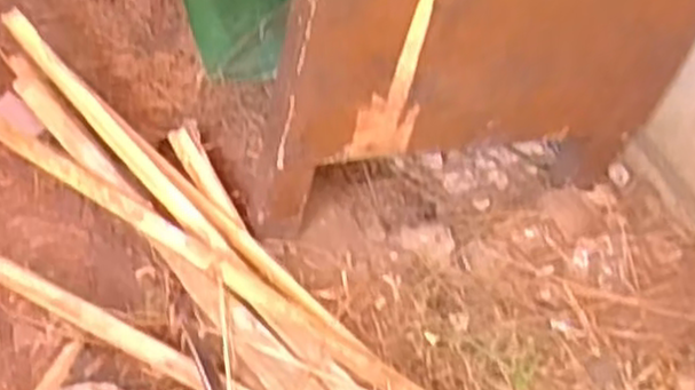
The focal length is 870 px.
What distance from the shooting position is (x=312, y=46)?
2.920ft

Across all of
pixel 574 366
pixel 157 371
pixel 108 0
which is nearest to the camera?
pixel 157 371

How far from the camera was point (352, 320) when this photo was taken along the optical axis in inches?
39.45

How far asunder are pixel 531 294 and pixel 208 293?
1.502 feet

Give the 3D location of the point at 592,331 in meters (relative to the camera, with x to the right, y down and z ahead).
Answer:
(0.301, 0.171, 1.125)

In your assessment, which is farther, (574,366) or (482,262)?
(482,262)

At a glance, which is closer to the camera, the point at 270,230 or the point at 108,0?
the point at 270,230

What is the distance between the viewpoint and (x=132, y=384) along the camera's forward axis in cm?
93.5

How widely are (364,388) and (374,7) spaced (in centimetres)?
38.8

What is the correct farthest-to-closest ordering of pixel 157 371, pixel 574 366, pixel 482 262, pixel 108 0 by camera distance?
1. pixel 108 0
2. pixel 482 262
3. pixel 574 366
4. pixel 157 371

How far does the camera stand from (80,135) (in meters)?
1.029

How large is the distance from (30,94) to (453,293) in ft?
1.911

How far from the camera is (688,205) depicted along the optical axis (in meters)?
1.266

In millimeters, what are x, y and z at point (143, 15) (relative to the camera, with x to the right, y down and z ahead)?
(-341, -299, 1423)

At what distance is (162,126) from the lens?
124.7 cm

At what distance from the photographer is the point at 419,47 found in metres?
0.964

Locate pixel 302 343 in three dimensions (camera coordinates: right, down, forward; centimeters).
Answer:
(-4.8, 15.7, 90.9)

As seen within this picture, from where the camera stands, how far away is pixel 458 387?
97.2 centimetres

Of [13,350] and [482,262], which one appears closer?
[13,350]

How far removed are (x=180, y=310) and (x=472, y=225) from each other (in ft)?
1.502

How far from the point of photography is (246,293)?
0.924 meters

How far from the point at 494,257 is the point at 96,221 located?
52.1cm

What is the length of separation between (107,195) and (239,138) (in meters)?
0.315
